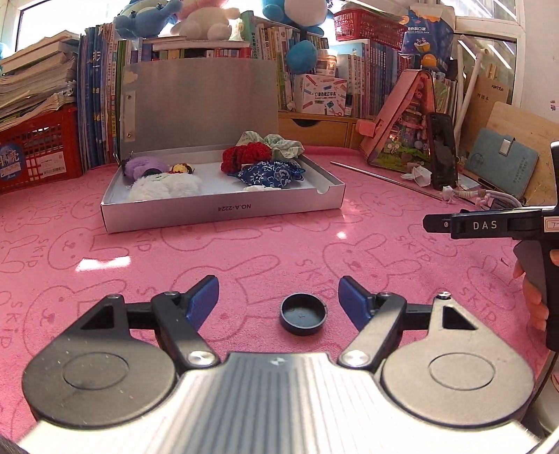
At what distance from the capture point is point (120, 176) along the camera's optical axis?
330 millimetres

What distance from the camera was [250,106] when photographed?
1.586 ft

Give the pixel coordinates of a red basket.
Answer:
[38,153]

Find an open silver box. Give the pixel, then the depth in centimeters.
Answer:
(223, 211), 28.1 centimeters

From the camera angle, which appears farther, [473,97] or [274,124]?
[473,97]

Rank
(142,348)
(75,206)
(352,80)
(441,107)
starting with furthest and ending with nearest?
(441,107), (352,80), (75,206), (142,348)

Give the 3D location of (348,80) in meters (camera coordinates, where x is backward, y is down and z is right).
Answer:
(-0.572, -0.348, 0.173)

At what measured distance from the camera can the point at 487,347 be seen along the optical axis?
0.052m

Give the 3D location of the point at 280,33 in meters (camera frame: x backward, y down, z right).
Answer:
(-0.501, -0.437, 0.003)

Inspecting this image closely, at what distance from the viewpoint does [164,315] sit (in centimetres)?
8.0

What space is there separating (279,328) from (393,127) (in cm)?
50.3

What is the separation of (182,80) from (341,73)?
388mm

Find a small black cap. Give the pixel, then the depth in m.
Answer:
[303,314], 0.184 m

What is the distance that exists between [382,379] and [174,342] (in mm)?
57

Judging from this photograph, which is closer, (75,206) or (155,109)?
(75,206)

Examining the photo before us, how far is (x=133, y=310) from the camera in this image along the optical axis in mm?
83

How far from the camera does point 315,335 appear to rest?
0.169 m

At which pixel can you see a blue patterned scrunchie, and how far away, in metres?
(270, 174), 0.357 metres

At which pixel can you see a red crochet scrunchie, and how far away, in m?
(244,158), 0.389 m

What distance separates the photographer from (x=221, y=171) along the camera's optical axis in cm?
42.5

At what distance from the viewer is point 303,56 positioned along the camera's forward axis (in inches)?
19.75

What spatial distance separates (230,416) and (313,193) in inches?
11.30
